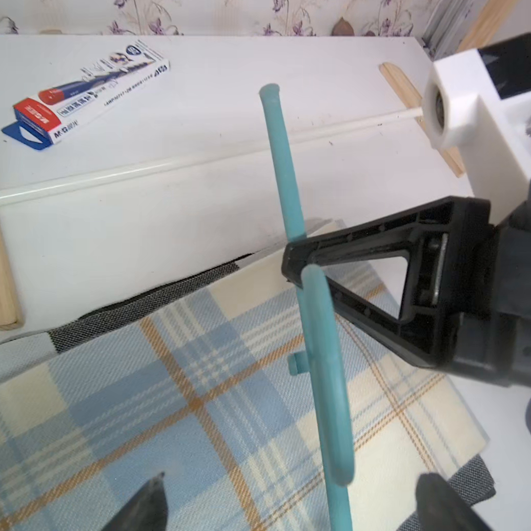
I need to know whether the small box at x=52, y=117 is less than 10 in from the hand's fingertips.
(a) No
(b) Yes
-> a
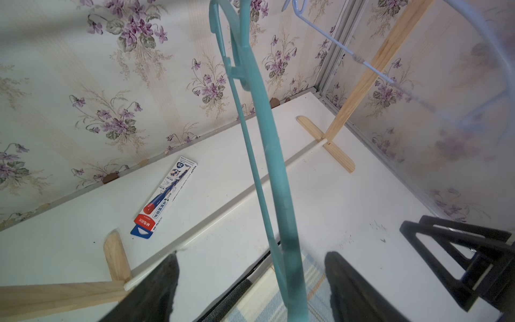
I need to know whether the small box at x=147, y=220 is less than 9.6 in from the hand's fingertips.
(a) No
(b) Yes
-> a
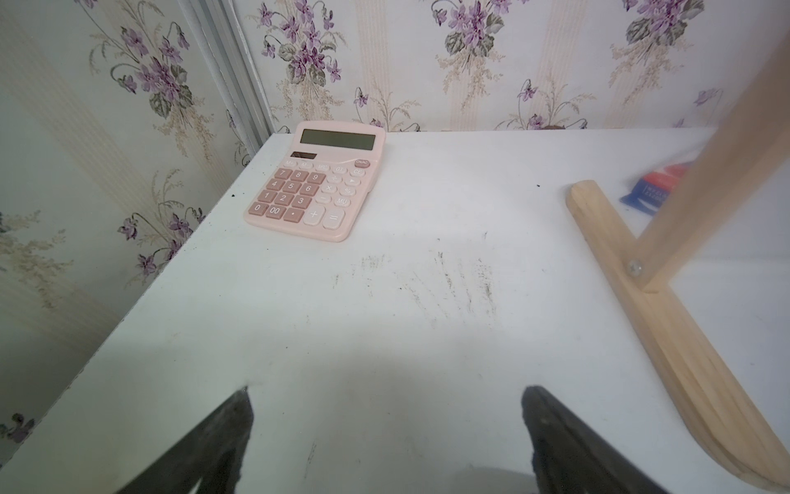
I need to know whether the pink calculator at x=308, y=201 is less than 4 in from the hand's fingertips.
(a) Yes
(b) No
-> b
